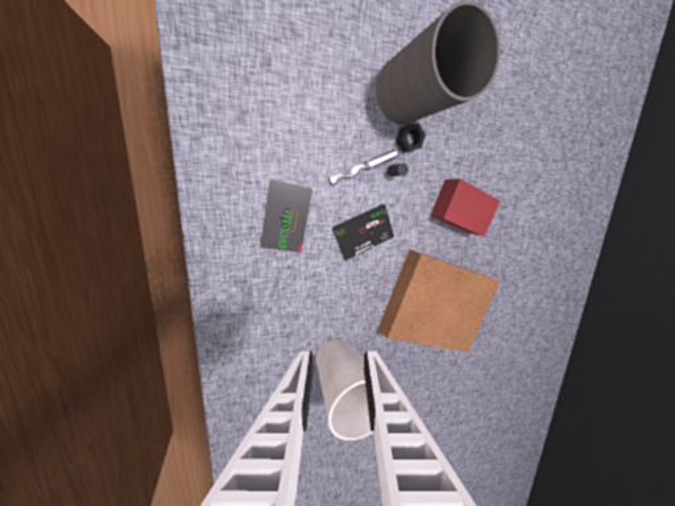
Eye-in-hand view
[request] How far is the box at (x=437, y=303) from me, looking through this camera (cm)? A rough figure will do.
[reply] roughly 40 cm
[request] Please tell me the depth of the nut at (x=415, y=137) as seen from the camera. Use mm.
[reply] roughly 351 mm
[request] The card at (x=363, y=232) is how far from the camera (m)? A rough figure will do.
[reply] roughly 0.37 m
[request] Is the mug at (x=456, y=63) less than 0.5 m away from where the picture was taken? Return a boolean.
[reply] true
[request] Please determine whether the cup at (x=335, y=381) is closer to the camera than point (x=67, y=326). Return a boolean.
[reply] true
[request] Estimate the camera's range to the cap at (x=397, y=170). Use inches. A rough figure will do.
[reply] roughly 13 in
